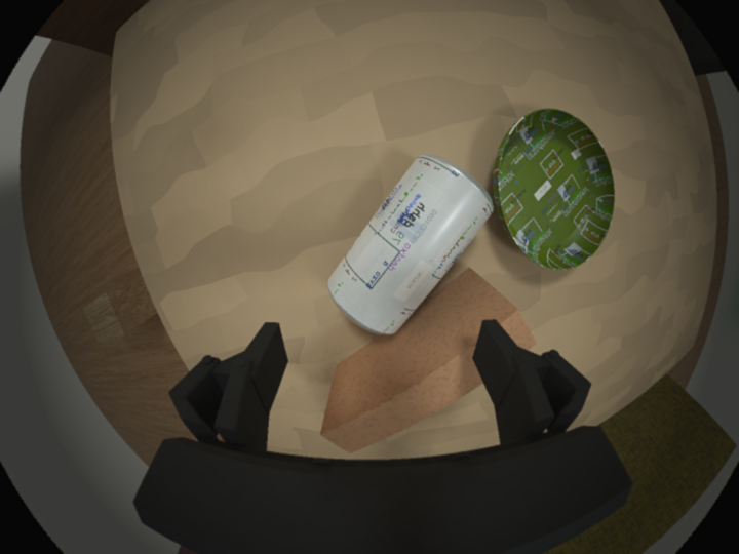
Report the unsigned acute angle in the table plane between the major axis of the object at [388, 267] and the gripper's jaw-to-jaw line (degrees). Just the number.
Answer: 54
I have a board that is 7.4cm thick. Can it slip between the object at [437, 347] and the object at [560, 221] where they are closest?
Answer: no
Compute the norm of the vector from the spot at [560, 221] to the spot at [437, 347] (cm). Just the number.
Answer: 17.8
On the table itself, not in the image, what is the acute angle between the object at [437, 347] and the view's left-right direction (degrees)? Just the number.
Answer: 41
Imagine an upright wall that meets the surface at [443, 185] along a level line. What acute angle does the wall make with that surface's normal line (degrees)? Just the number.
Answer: 21
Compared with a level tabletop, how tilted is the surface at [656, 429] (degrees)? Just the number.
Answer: 90
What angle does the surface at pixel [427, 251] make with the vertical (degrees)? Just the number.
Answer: 82
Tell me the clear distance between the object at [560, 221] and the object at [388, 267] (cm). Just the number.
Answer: 1.1
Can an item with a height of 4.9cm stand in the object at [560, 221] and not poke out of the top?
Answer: no
